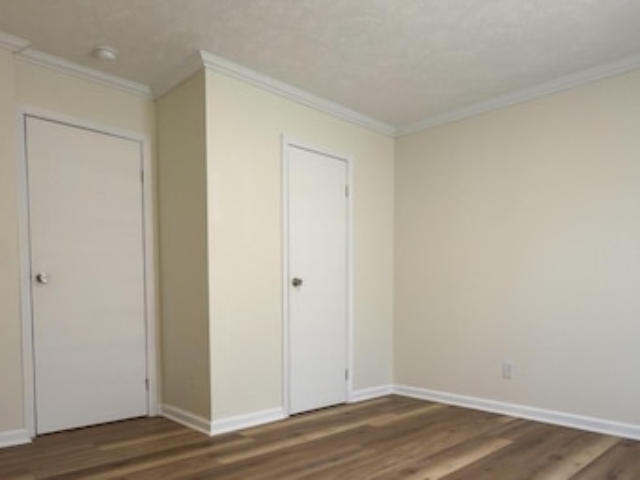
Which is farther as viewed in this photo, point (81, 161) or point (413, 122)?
point (413, 122)

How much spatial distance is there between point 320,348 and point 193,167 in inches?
64.3

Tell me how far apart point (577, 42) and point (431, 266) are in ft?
6.18

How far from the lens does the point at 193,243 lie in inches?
129

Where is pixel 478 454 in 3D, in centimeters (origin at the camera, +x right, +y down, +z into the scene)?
(93, 126, 243)

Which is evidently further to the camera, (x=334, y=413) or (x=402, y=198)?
(x=402, y=198)

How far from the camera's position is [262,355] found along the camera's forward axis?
3.29 meters

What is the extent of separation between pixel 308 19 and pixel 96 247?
6.76 ft

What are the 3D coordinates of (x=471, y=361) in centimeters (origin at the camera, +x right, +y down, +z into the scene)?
(126, 102, 357)

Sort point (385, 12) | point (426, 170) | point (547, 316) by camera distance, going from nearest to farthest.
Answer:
point (385, 12)
point (547, 316)
point (426, 170)

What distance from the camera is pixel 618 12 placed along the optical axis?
254cm

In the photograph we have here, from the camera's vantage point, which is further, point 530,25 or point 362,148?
point 362,148

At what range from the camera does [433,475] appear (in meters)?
2.15

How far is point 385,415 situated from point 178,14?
2.89 metres

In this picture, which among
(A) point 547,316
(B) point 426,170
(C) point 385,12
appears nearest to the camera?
(C) point 385,12

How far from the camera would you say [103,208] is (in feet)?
11.4

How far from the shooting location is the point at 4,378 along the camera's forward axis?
2.86 meters

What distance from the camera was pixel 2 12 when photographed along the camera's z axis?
2844 millimetres

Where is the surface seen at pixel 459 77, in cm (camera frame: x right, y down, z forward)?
(100, -108, 335)

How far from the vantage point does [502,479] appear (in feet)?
6.81

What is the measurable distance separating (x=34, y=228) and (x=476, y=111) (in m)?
3.28

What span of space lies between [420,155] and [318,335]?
184 centimetres

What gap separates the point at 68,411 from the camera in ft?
10.3
